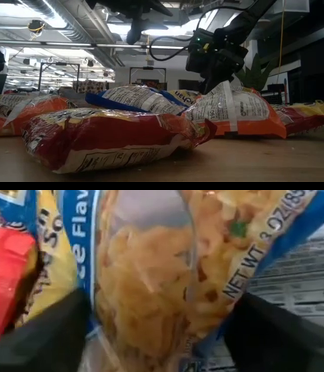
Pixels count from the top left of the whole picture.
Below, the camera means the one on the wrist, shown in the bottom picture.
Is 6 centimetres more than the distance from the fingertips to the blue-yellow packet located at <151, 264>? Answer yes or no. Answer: Yes
